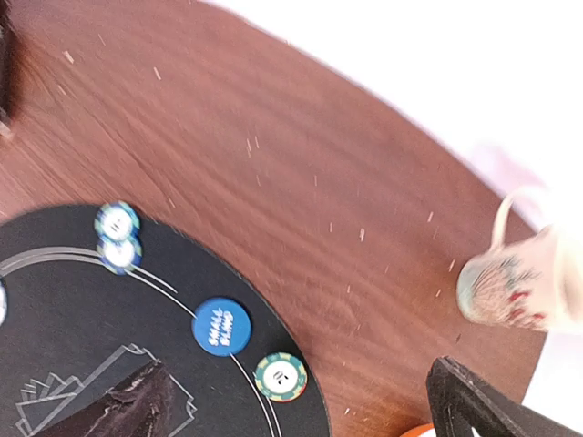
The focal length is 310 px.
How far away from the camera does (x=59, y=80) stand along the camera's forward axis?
273 mm

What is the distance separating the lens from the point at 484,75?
0.812 ft

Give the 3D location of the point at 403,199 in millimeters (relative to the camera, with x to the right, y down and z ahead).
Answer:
(114, -17, 314)

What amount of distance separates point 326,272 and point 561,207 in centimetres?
32.3

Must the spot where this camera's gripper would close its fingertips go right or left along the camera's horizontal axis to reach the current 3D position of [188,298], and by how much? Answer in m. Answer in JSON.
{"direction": "left", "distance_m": 0.094}

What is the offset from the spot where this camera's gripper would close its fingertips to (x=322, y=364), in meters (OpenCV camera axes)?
(0.023, 0.080, 0.165)

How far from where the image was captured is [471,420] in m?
0.062

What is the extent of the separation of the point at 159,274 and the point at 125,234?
4.8cm

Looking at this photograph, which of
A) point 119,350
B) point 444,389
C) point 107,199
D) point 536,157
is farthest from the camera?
point 536,157

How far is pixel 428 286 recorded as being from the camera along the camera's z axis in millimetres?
295

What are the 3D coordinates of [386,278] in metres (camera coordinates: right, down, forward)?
(0.089, 0.061, 0.289)

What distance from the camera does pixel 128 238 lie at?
0.806 feet

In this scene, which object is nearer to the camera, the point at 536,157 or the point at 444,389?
the point at 444,389

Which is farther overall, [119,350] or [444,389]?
[119,350]

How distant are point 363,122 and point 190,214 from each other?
207 millimetres

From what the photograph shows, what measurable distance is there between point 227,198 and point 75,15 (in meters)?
0.370

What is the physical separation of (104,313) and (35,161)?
18.3cm

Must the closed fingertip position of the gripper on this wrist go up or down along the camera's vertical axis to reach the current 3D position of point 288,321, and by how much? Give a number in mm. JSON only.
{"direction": "down", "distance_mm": 39}

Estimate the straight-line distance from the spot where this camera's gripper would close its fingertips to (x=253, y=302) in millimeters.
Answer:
171

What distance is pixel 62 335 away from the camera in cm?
21.4

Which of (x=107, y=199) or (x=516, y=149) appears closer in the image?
(x=107, y=199)

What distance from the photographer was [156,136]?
0.280m

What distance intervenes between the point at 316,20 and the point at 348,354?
355 mm

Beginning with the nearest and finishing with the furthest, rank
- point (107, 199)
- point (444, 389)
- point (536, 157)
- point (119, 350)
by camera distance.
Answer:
point (444, 389), point (119, 350), point (107, 199), point (536, 157)

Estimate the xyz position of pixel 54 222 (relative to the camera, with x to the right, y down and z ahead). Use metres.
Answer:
(-0.234, 0.007, 0.237)

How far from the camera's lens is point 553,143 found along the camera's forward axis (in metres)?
0.248

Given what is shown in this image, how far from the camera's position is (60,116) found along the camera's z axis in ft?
0.865
